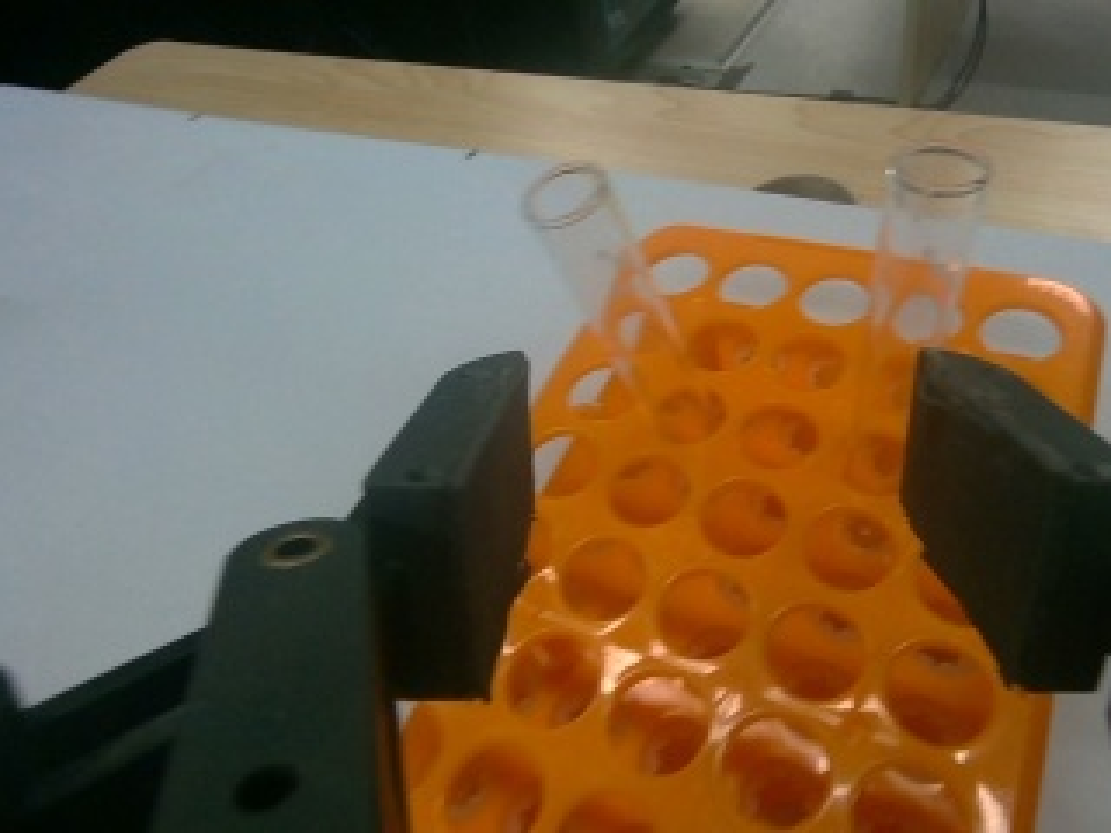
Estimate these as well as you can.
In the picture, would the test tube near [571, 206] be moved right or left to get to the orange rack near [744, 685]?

right

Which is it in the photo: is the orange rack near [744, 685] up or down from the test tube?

down

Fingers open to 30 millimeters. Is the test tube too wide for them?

no

